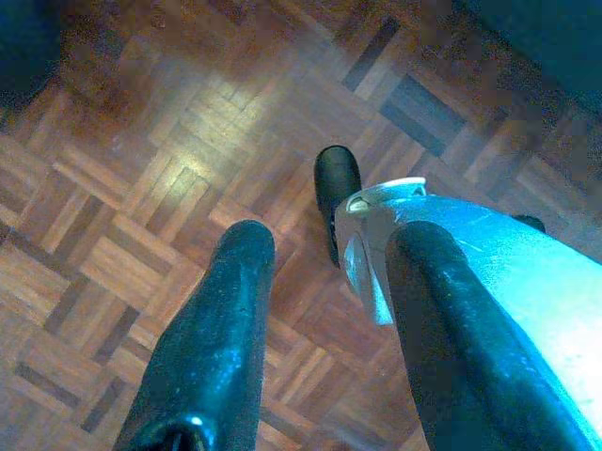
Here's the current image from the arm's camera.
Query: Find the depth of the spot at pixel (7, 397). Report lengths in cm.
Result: 66.3cm
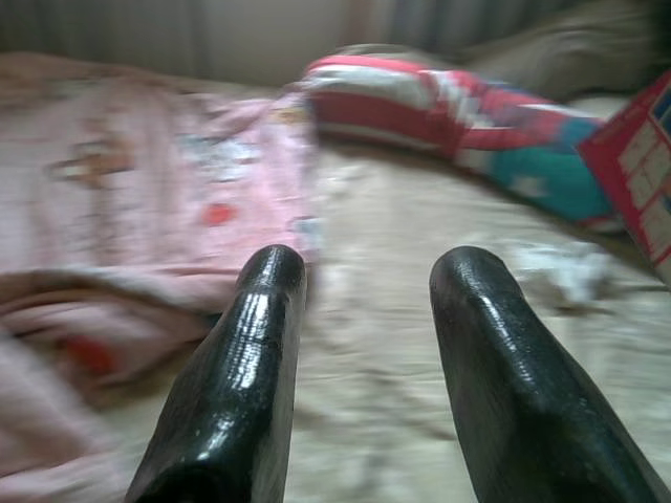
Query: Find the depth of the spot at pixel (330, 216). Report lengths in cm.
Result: 78.8cm
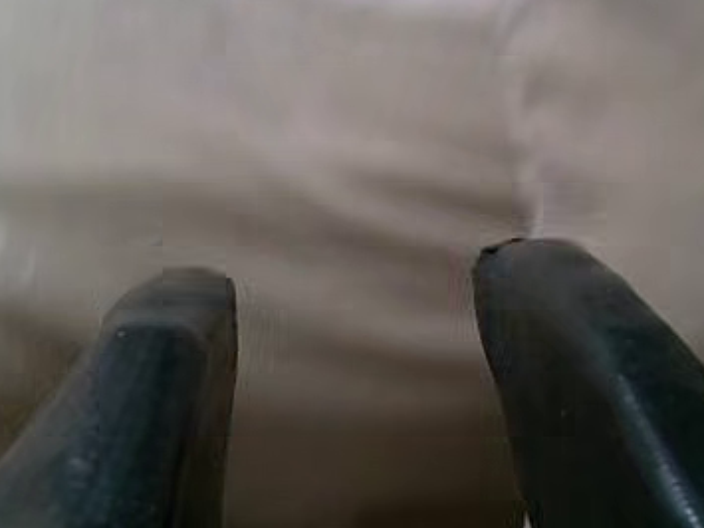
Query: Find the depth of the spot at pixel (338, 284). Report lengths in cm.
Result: 22.3cm
